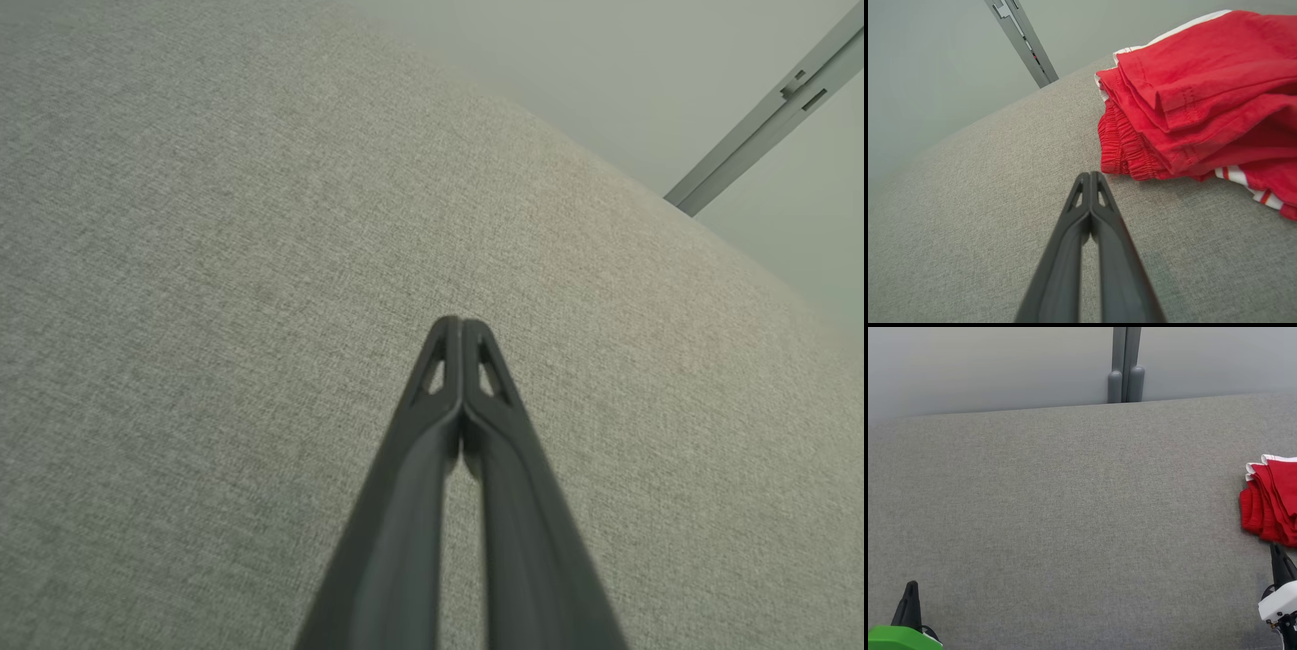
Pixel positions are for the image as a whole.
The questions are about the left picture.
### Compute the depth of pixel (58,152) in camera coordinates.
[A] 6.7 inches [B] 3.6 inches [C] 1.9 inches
A

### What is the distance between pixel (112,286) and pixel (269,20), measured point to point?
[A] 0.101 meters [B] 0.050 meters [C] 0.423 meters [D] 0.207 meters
D

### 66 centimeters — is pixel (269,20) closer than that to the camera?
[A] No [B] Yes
B

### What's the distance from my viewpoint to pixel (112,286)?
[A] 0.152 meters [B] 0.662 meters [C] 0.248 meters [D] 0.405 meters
A

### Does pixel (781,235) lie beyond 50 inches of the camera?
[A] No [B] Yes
A

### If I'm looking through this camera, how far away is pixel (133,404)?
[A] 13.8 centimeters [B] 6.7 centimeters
A

